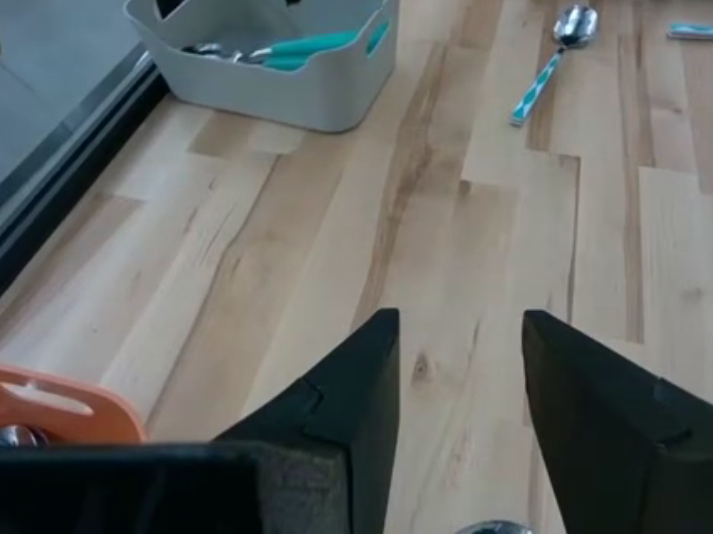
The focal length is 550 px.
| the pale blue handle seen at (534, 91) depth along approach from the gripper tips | 0.38 m |
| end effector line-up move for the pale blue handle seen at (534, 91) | Right 0.09 m / up 0.01 m |
